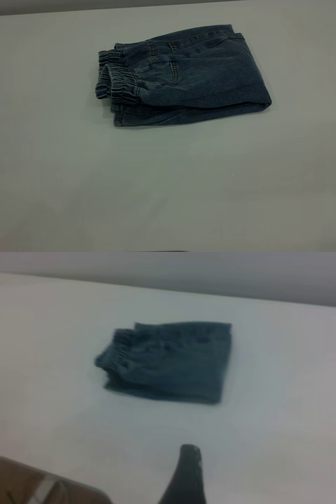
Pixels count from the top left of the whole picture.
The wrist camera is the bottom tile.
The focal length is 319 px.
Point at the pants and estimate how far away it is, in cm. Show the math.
Pixel: (168, 361)
Edges: (100, 354), (227, 364)
Span in pixels = √((227 − 100)² + (364 − 354)²) = 127 px
Physical span ≈ 27.0 cm
Depth = focal length × physical span ÷ span in pixels = 319 × 27.0 ÷ 127 = 67.8 cm
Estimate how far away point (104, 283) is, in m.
0.97
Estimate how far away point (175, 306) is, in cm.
84.8
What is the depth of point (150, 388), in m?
0.65
